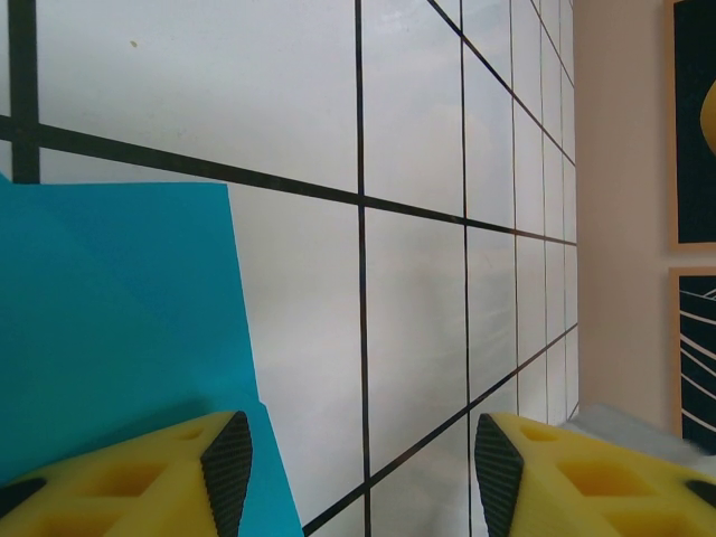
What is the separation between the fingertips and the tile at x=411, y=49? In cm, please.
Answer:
16.0 centimetres
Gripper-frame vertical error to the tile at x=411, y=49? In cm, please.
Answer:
up 7.3 centimetres
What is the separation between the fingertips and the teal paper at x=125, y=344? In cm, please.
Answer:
5.1 centimetres
